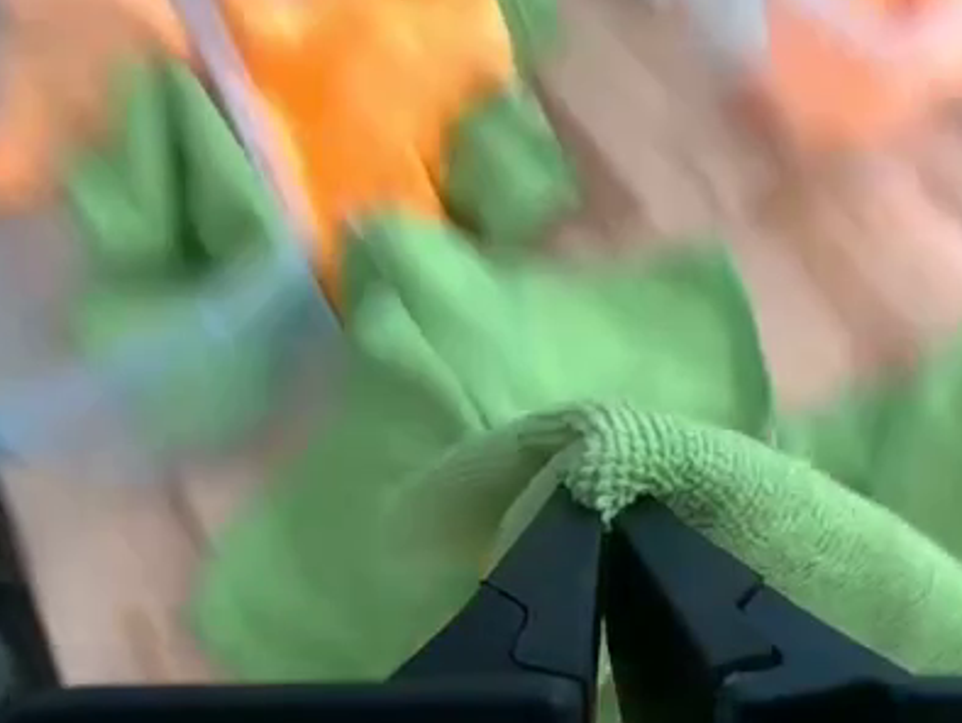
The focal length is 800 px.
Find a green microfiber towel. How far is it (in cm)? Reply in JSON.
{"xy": [509, 181], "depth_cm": 43.6}
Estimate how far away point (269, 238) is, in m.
0.453
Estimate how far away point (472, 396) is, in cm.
36.9
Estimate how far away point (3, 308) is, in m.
0.494
